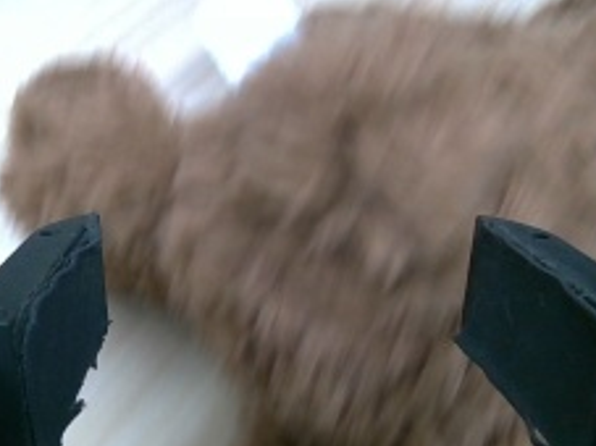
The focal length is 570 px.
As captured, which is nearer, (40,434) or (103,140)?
(40,434)

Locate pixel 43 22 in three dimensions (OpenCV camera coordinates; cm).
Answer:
(-13.3, -10.5, 28.5)

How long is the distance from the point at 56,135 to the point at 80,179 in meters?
0.019

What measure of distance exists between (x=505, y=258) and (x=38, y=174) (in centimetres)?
14.7

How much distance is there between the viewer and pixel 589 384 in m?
0.076

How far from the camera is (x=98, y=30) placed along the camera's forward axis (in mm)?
290

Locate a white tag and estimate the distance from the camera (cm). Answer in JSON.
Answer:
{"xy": [245, 19], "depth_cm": 31.4}

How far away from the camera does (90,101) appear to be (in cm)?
19.1

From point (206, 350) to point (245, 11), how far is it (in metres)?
0.197

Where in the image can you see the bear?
(413, 266)

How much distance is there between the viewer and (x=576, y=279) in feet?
0.272

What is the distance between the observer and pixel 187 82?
28.2cm

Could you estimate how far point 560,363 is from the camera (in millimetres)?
81

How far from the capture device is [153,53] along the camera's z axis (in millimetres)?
289

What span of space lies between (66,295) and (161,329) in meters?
0.139

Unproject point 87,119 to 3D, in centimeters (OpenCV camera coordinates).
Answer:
(-7.2, -3.5, 18.8)

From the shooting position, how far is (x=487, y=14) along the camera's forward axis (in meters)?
0.362
